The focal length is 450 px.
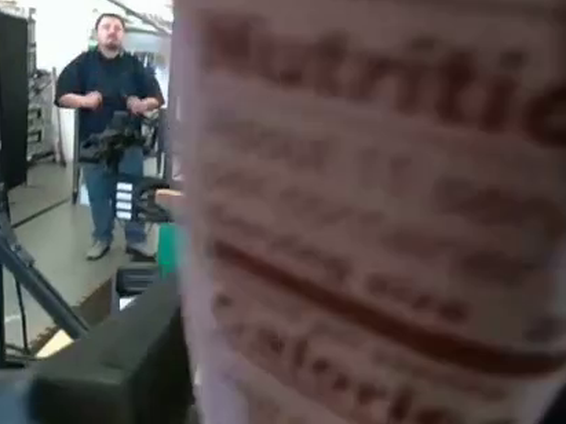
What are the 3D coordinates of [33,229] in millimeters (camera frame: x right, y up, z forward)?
(-1942, -135, 3264)

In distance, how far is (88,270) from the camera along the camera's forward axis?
8.879ft

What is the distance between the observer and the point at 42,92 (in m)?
4.556

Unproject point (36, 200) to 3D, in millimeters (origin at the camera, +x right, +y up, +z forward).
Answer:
(-2275, 108, 3869)

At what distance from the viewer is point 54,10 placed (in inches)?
166.44

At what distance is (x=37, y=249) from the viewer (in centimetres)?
289.5

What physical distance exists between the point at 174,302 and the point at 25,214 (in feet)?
13.302

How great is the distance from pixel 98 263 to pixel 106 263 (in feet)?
0.175

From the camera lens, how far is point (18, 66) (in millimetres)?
3485

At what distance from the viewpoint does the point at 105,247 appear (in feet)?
10.104

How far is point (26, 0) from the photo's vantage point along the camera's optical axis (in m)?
4.106

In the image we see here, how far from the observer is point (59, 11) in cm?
425.0

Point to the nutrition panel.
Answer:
(400, 240)

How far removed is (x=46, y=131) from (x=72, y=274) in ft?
9.644
